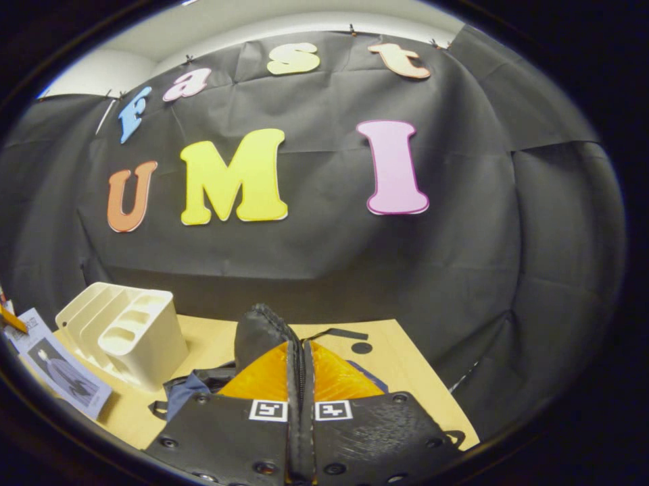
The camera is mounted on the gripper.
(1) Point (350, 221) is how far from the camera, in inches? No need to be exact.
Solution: Estimated at 21 inches.
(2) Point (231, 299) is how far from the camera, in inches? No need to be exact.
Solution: Estimated at 24 inches.
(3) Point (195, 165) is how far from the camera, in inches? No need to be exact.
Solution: Estimated at 23 inches.
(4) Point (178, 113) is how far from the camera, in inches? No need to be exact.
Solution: Estimated at 22 inches.
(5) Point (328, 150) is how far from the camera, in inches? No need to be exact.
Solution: Estimated at 21 inches.
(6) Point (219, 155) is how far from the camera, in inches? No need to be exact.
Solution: Estimated at 22 inches.
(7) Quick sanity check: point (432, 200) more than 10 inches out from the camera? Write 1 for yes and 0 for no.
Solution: 1
